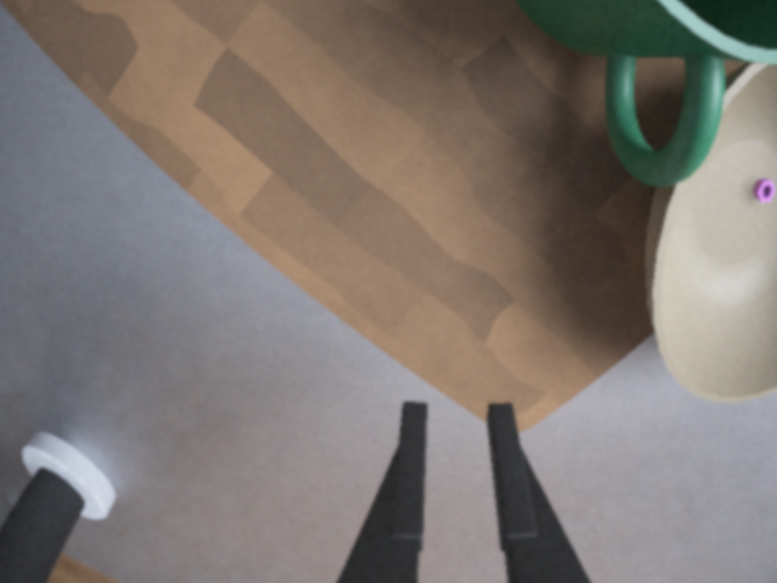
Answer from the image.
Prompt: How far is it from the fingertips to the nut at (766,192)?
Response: The gap is 0.168 m.

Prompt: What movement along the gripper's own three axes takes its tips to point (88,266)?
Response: Looks like 0.180 m to the left, 0.011 m up and 0.065 m forward.

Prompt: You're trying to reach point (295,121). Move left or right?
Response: Left, I think.

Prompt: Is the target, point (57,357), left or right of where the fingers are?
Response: From what I can see, left.

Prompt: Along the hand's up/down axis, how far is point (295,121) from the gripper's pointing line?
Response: I'd say 0.069 m up.

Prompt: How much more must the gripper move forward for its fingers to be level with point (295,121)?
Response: 0.068 m more.

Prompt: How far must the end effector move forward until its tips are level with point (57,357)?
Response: 0.063 m or so.

